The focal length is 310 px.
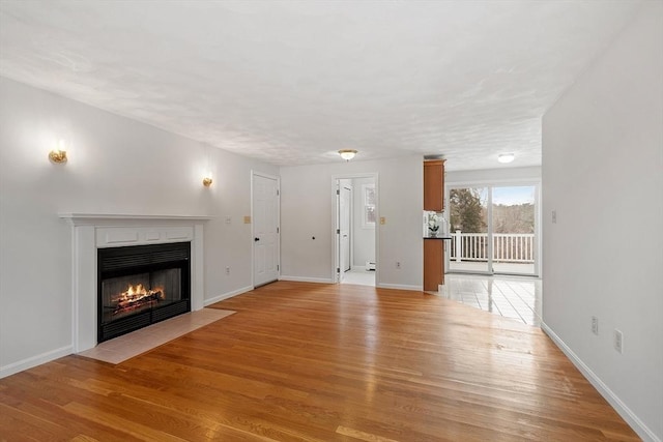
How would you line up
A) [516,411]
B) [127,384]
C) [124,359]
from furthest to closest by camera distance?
[124,359] → [127,384] → [516,411]

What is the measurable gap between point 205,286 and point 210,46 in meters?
3.54

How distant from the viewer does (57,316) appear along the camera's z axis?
2.89m

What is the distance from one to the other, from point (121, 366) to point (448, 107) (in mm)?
3962

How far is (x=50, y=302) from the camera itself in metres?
2.83

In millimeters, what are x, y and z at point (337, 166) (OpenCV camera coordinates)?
(115, -1103, 6184)

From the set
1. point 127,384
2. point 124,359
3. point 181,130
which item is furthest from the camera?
point 181,130

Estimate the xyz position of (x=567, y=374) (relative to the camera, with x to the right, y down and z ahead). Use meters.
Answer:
(1.92, 1.25, 2.51)

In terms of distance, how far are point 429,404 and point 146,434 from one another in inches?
71.1

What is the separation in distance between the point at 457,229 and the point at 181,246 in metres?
6.30

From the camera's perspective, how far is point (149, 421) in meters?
1.96

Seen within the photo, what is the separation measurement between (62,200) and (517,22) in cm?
400

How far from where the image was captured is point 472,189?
7480mm

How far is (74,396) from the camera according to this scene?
7.39 ft

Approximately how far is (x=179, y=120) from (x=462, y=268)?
6902 mm

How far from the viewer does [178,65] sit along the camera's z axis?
2.37 metres

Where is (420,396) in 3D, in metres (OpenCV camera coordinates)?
(0.64, 1.26, 2.21)

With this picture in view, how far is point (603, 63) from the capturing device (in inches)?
85.7

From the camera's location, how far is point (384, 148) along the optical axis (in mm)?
5027

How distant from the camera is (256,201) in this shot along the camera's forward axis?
5.87 meters

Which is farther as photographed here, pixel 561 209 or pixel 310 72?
pixel 561 209

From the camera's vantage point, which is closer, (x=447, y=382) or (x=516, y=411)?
(x=516, y=411)

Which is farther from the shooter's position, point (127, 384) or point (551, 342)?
point (551, 342)
